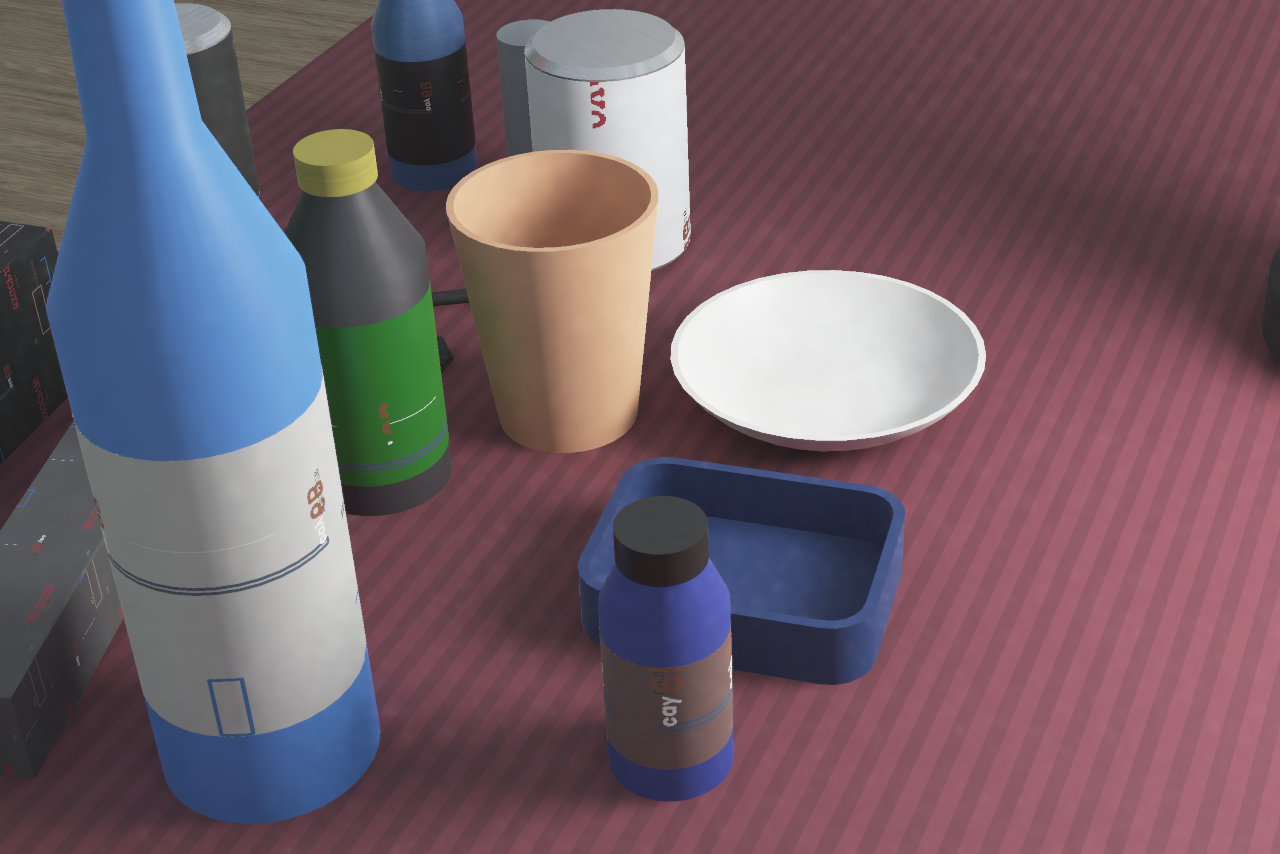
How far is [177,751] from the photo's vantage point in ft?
2.109

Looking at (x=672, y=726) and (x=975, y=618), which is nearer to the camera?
(x=672, y=726)

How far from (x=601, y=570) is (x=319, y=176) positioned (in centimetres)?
18.0

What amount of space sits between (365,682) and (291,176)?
446mm

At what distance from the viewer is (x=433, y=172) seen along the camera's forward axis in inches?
39.75

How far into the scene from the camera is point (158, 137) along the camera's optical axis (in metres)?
0.533

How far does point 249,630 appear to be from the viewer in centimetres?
60.5

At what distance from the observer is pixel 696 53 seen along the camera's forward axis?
1.143m

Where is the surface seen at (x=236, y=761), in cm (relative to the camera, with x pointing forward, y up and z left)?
(63.5, -10.9, 13.2)

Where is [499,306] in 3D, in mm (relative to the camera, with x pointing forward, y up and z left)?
(774, 48, 56)

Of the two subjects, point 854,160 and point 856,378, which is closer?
point 856,378

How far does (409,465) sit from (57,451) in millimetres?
138

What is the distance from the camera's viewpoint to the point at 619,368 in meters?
0.800

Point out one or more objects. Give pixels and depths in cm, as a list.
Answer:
- cup (559, 297): 76.3 cm
- tray (777, 562): 74.8 cm

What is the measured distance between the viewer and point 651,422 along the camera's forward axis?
2.737 ft

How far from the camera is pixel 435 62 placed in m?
0.976

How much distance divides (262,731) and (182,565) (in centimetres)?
7.1

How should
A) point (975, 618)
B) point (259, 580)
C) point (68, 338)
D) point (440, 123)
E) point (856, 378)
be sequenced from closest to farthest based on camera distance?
point (68, 338), point (259, 580), point (975, 618), point (856, 378), point (440, 123)
